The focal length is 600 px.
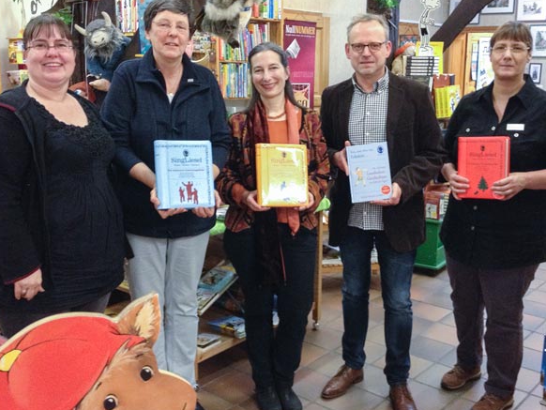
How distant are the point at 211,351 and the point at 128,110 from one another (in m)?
1.31

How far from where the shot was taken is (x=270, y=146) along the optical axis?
228 centimetres

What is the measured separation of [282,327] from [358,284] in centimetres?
38

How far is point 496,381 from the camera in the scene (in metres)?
2.56

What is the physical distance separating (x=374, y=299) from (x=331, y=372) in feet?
3.57

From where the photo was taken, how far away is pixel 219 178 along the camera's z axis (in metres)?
2.41

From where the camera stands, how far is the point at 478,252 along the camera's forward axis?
2403 mm

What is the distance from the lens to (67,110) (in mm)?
1810

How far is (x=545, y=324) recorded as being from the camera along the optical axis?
3.64 m

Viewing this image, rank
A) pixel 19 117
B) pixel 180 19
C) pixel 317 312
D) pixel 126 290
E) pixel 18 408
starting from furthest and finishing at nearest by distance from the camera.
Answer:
pixel 317 312
pixel 126 290
pixel 180 19
pixel 19 117
pixel 18 408

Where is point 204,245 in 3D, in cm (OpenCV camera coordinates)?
(-27, 16, 234)

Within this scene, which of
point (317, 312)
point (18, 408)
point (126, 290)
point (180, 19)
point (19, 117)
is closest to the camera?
point (18, 408)

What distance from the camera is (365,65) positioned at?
237 cm

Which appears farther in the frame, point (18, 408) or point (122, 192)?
point (122, 192)

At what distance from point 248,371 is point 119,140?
150cm

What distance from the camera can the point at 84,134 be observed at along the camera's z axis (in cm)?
179

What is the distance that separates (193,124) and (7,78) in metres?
4.81

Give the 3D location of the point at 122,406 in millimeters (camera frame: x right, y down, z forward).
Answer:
(-303, 407, 1232)

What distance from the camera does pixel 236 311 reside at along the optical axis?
10.6 ft

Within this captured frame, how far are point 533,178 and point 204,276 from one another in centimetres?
171

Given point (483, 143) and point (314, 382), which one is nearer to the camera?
point (483, 143)

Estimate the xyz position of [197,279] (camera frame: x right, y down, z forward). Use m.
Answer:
(-0.29, 0.29, 2.36)

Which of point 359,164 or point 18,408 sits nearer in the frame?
point 18,408
